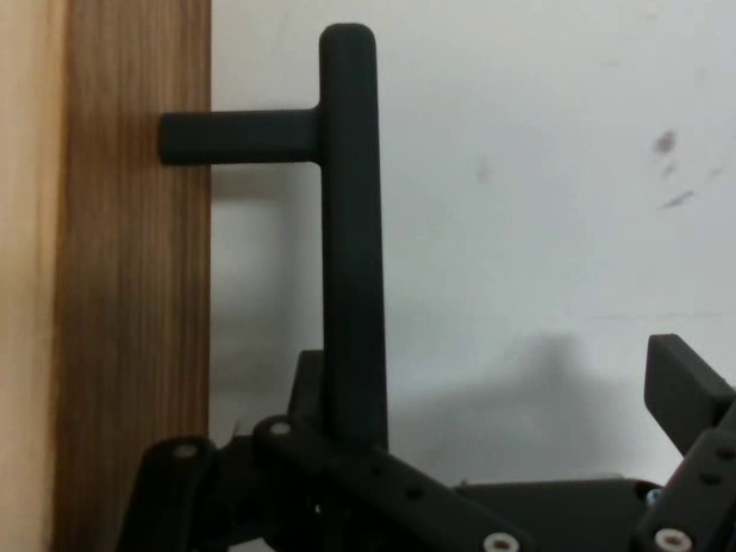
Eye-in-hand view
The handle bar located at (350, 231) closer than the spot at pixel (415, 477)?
Nope
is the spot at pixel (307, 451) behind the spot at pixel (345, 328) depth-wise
Nope
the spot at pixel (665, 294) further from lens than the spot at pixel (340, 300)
Yep
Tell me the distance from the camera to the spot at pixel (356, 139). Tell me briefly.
Depth: 16.4 cm.
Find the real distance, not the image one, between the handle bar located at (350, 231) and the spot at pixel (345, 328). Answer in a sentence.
It's about 2.2 cm.
